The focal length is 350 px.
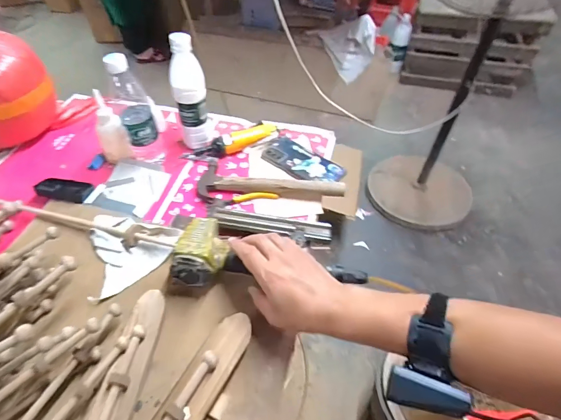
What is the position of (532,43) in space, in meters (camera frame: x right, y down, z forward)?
(1.025, -0.685, 1.548)

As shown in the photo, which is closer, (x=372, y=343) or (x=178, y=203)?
(x=372, y=343)

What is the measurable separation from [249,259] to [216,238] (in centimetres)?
10.2

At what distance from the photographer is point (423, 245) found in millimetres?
1287

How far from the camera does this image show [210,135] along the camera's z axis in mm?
755

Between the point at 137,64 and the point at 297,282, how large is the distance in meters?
2.165

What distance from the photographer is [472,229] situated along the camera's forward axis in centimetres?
132.2

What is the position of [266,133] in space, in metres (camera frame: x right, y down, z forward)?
(-0.031, -0.156, 0.714)

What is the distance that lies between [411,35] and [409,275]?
3.870ft

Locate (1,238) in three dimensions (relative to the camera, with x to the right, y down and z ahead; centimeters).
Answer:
(-49.3, 5.1, 56.8)

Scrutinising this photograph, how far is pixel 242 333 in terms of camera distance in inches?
17.46

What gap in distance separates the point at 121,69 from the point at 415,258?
1113 millimetres

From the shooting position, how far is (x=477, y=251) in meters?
1.236

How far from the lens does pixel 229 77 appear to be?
2037 mm

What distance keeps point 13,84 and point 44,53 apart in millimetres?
2008

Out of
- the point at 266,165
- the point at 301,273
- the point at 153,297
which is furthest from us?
the point at 266,165

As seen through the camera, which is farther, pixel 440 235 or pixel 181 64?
pixel 440 235

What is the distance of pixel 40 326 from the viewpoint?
18.39 inches

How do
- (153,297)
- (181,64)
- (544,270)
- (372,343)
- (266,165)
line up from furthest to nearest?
(544,270), (266,165), (181,64), (153,297), (372,343)

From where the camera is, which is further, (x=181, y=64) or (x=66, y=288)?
(x=181, y=64)

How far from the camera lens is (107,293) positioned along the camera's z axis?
20.27 inches

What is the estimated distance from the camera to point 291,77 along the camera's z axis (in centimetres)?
194.8

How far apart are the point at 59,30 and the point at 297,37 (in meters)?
1.600
